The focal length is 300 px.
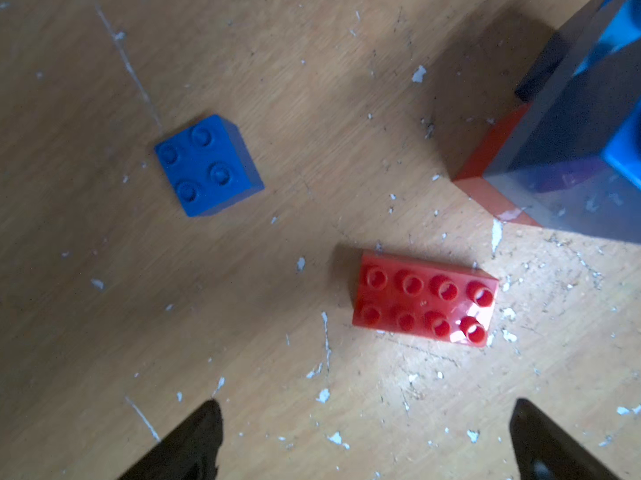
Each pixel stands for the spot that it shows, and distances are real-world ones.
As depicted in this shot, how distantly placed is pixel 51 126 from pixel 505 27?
0.219 m

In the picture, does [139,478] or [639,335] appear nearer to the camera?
[139,478]

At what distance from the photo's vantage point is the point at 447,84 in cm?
13.5

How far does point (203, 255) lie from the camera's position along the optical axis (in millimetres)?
161

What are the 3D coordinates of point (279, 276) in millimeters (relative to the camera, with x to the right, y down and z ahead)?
(-20, 18, 158)

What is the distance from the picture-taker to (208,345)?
0.168m

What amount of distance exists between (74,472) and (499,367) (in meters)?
0.249

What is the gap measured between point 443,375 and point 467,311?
0.050m

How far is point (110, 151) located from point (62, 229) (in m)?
0.046

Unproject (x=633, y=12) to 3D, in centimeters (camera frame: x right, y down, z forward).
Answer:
(9.0, -6.2, 7.6)

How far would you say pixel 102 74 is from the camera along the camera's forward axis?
0.153 metres

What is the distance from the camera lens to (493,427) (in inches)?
6.20

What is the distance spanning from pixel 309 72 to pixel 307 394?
156 mm

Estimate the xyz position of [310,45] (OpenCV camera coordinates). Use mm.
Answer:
(-4, -84, 140)

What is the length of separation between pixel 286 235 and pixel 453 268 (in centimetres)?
8.3

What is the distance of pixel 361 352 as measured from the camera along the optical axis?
6.27 inches

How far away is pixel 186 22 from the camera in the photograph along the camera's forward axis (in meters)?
0.145

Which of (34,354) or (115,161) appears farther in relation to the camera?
(34,354)

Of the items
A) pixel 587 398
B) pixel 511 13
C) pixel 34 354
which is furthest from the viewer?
pixel 34 354

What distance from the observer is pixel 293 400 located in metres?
0.168

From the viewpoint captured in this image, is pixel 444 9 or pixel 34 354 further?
pixel 34 354

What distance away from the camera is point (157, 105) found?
0.499ft

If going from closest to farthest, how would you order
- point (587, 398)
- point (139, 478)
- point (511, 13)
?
point (139, 478) → point (511, 13) → point (587, 398)
